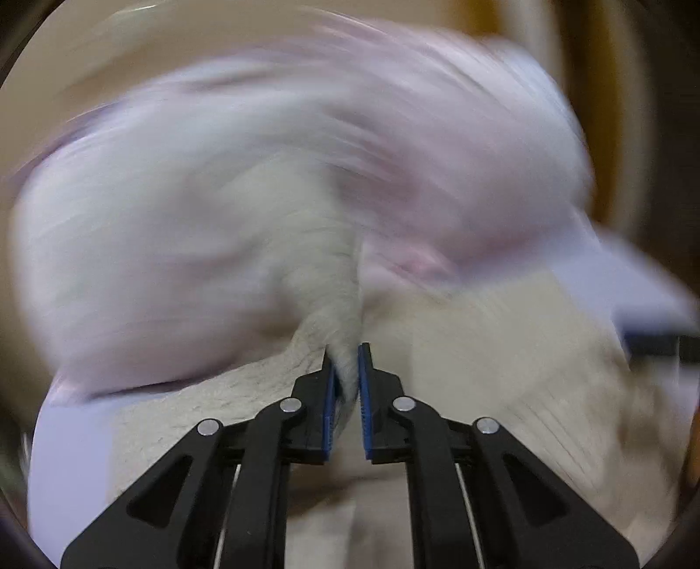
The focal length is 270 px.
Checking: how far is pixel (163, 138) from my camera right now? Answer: about 20 centimetres
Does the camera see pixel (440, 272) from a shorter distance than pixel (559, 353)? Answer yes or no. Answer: no
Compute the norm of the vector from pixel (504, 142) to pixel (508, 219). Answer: about 12 centimetres
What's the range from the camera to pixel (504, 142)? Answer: about 29 centimetres
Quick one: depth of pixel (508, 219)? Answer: about 35 centimetres
